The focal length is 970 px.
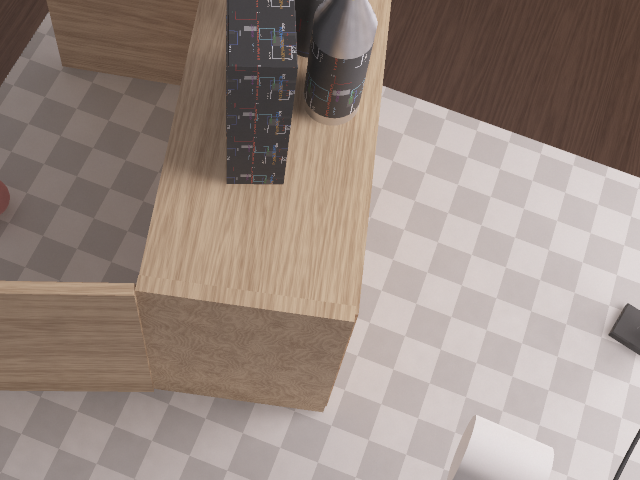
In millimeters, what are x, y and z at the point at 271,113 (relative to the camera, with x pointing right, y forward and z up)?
(-46, 914, 120)

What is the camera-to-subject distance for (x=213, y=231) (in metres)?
1.01

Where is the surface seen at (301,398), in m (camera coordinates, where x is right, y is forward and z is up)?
(-0.023, 1.223, -0.201)

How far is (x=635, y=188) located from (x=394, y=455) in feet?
1.86

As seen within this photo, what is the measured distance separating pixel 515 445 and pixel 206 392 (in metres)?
0.45

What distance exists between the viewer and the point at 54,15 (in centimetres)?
135.5

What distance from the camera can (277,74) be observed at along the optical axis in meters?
0.86

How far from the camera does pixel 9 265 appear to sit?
131.6cm

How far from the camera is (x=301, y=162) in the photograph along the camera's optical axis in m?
1.05

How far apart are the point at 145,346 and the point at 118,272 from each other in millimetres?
241

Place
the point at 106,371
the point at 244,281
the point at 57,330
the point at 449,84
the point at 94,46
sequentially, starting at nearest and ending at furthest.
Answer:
the point at 244,281 < the point at 57,330 < the point at 106,371 < the point at 94,46 < the point at 449,84

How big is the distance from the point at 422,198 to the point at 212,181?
1.552 feet

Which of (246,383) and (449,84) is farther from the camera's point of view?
(449,84)

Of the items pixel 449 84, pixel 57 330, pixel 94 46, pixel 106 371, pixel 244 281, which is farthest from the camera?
pixel 449 84

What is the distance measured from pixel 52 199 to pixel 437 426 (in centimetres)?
62.0

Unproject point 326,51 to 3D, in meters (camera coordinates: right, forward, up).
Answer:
(0.007, 0.966, 0.188)

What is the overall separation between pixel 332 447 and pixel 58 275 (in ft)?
1.44

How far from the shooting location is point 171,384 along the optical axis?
1.23 meters

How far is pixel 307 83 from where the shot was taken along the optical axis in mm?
1043

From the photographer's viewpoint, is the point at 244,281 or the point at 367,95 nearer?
the point at 244,281

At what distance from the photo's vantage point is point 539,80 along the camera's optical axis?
2.69 metres

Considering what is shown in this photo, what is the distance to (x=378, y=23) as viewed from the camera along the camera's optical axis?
114.7 centimetres
